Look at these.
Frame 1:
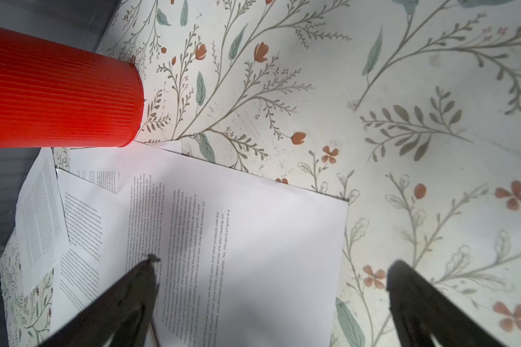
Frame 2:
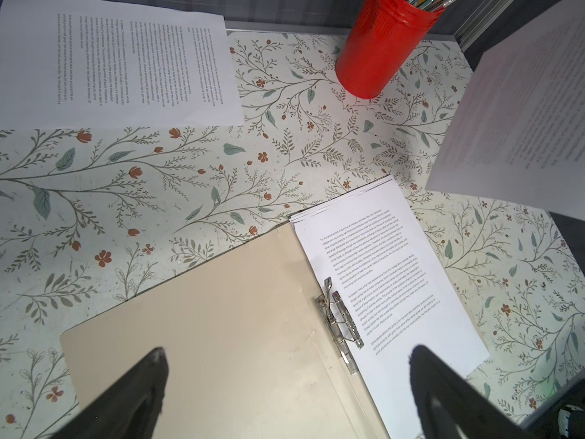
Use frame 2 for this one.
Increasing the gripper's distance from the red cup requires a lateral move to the left.
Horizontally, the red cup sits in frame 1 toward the left.
